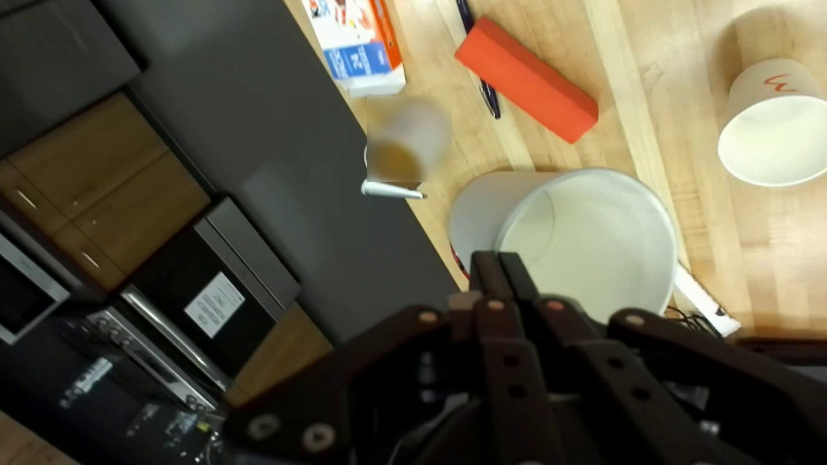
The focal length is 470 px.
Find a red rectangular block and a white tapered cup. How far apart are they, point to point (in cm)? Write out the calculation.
Red rectangular block: at (526, 80), depth ≈ 44.6 cm
White tapered cup: at (572, 235), depth ≈ 24.0 cm
Difference in the image plane ≈ 14.7 cm
Depth difference = 44.6 - 24.0 = 20.6 cm
Total distance = √(difference in the image plane² + depth difference²) = √(14.7² + 20.6²) = 25.3 cm
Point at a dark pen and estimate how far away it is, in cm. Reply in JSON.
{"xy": [489, 100], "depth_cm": 51.2}
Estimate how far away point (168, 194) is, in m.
2.404
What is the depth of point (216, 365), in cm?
242.8
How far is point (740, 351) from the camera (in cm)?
10.8
